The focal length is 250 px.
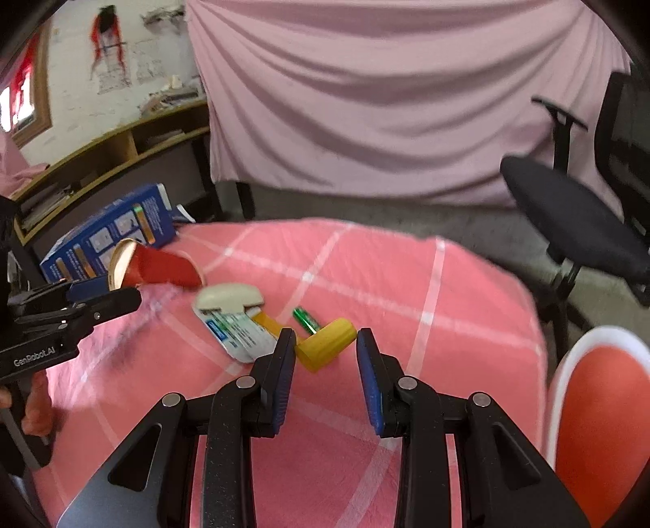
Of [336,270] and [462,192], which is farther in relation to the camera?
[462,192]

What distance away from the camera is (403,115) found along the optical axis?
2.272 ft

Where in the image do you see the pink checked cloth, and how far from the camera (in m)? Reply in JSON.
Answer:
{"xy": [365, 276], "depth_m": 0.212}

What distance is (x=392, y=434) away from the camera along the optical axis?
0.063 m

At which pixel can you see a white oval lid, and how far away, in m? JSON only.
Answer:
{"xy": [228, 296], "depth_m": 0.180}

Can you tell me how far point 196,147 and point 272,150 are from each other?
0.596 meters

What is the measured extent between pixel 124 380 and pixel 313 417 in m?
0.139

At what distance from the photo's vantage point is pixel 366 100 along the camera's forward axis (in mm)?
706

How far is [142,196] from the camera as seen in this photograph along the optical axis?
0.231 m

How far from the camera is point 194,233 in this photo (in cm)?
29.8

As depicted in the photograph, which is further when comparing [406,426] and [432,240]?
[432,240]

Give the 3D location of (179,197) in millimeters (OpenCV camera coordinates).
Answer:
(-807, -417, 1204)

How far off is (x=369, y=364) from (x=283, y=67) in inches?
40.37

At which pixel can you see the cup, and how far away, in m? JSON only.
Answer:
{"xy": [162, 267], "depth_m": 0.163}

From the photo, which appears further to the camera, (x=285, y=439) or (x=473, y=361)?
(x=473, y=361)

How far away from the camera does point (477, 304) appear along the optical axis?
176 mm

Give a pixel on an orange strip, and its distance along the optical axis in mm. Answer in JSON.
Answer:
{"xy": [267, 320], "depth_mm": 184}

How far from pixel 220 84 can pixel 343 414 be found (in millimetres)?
1197

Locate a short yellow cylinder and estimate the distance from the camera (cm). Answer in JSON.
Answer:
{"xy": [325, 345], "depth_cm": 11.4}

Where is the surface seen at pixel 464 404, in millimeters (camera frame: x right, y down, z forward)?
(49, 46, 66)

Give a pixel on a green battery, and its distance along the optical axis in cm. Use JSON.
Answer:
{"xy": [307, 319], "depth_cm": 18.0}

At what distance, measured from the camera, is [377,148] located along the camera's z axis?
800 millimetres

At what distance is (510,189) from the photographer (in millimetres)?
451
